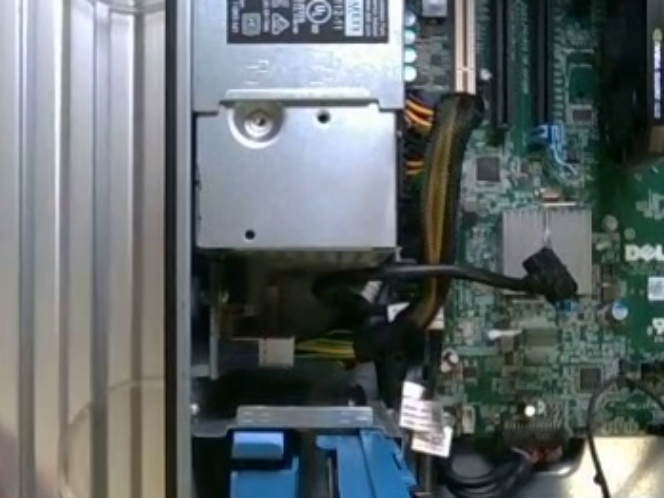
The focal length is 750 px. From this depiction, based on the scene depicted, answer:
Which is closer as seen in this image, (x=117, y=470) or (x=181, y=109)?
(x=181, y=109)

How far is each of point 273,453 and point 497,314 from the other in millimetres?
181

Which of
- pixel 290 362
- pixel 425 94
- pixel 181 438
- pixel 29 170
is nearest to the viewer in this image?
pixel 181 438

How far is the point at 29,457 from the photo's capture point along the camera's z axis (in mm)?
398

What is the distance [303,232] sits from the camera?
0.236 meters

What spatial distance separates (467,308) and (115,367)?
0.191 m

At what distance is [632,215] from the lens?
387 mm

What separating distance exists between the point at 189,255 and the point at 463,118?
134 millimetres

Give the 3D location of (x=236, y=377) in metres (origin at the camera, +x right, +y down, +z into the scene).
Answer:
(-0.038, 0.051, 0.293)

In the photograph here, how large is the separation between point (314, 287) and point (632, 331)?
0.171 meters

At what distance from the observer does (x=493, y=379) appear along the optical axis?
37.9cm

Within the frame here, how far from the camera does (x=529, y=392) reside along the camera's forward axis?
0.379m

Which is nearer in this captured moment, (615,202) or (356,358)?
(356,358)

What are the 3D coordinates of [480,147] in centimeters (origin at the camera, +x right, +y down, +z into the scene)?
(7.6, -5.1, 39.0)

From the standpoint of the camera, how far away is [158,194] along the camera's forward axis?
1.345 feet

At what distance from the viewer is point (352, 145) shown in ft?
0.783

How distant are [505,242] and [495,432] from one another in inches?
3.80

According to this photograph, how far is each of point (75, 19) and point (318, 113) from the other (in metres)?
0.240

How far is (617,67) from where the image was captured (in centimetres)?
35.8

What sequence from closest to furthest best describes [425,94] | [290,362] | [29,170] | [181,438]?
[181,438]
[290,362]
[425,94]
[29,170]

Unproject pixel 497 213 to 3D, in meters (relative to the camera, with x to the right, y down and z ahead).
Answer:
(0.084, -0.017, 0.386)

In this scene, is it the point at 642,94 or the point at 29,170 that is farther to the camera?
the point at 29,170

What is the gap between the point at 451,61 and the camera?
15.14 inches
